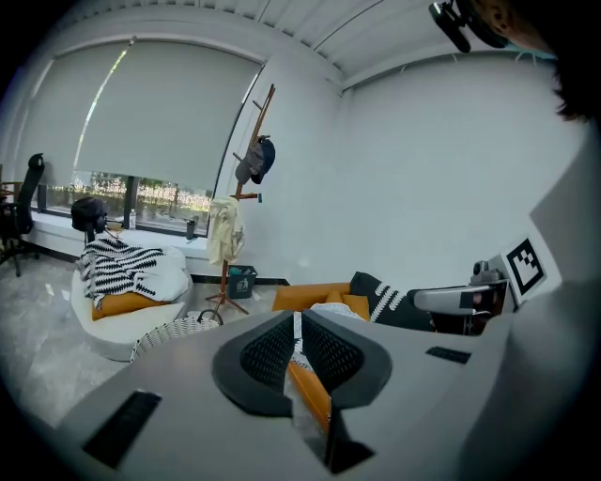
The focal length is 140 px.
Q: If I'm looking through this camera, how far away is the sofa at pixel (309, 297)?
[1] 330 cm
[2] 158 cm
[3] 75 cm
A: 3
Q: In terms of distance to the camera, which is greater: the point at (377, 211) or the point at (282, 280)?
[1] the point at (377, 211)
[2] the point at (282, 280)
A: 2
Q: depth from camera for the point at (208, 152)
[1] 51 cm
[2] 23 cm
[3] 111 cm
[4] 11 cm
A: 3
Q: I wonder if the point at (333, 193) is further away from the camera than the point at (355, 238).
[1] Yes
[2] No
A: 1
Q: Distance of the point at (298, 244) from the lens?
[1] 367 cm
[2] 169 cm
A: 2
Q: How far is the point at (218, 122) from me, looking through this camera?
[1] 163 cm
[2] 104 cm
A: 2
